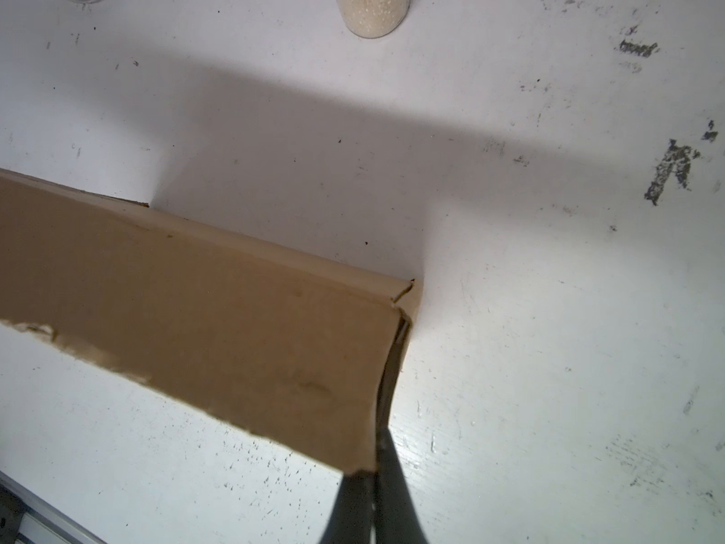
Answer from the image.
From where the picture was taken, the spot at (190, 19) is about 12.3 inches away.
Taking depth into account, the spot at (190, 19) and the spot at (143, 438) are 15.7 inches apart.
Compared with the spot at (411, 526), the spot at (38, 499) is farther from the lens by 11.2 inches.
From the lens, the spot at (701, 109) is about 8.5 inches away.
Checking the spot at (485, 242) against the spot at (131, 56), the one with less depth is the spot at (485, 242).
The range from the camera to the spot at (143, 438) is 12.5 inches.
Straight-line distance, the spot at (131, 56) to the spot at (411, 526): 17.7 inches.
